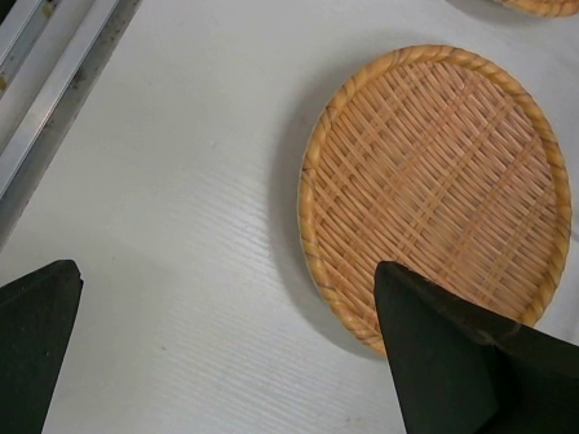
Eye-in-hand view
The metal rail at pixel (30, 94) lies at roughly 9.8 in from the camera.
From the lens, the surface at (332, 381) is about 10.6 in away.
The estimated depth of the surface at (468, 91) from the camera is 11.4 in.
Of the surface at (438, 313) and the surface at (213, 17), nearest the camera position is the surface at (438, 313).
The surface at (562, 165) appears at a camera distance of 12.3 in.
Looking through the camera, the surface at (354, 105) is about 10.2 in away.
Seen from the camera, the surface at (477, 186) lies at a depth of 11.7 in.
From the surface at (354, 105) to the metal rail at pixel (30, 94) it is 6.5 in.
